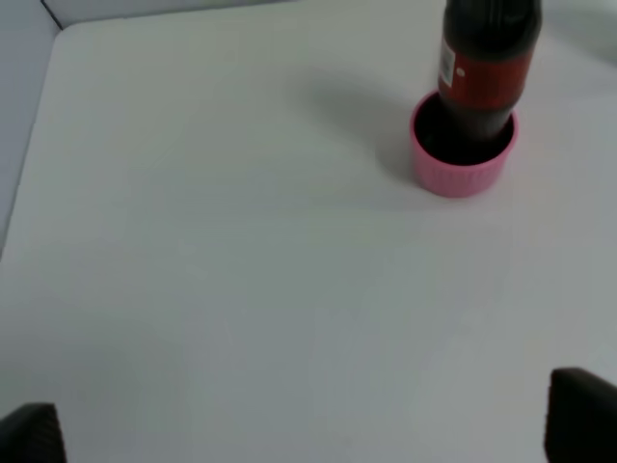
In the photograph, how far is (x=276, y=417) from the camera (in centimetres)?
42.9

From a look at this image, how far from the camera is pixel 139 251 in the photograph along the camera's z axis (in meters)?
0.503

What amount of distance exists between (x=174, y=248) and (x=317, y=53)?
0.235 m

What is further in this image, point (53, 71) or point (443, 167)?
point (53, 71)

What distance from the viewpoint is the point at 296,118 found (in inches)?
21.36

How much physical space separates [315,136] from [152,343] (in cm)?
22.8

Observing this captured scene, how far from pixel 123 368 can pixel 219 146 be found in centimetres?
21.2

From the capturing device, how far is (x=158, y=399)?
0.446m

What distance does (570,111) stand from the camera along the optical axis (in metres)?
0.506

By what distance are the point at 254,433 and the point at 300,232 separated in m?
0.163

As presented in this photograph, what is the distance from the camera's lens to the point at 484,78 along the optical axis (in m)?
0.376

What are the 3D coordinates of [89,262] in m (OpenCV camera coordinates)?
(-0.193, 0.024, 0.506)

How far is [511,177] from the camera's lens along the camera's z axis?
19.20 inches

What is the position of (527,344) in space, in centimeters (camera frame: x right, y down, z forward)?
(15.6, 8.0, 42.8)

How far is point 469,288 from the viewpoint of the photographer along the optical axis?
17.78 inches

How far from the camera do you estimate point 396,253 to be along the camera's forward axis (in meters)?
0.472

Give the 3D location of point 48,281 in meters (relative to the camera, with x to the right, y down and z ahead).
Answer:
(-0.226, 0.039, 0.503)

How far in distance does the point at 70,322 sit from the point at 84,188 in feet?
0.417

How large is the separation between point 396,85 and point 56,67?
0.348 metres

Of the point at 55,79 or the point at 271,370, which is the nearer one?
the point at 271,370

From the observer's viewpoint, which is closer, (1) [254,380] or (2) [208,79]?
(1) [254,380]
